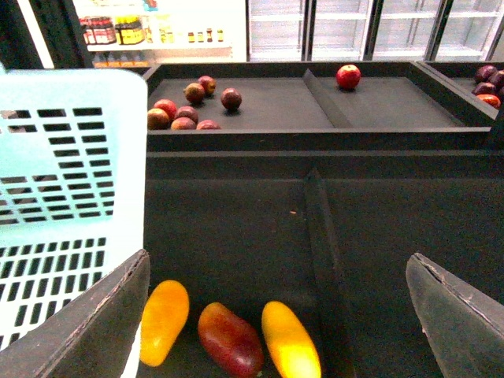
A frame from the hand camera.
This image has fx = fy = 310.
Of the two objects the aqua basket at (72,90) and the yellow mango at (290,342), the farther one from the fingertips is the yellow mango.
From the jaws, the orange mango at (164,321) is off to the left as seen in the photo.
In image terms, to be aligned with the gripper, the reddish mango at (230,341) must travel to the right.
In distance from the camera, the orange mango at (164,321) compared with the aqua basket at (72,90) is farther.
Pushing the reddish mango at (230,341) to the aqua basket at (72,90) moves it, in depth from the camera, closer
